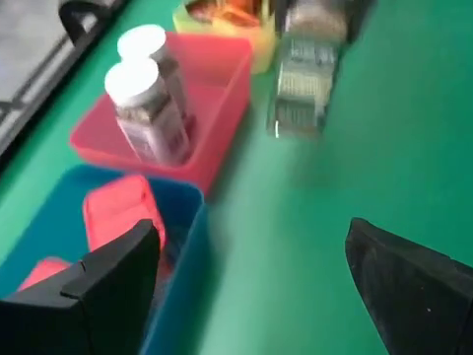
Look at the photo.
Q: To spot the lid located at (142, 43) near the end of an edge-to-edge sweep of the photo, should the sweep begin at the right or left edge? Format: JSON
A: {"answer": "right"}
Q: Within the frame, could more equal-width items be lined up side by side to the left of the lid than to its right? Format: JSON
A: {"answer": "no"}
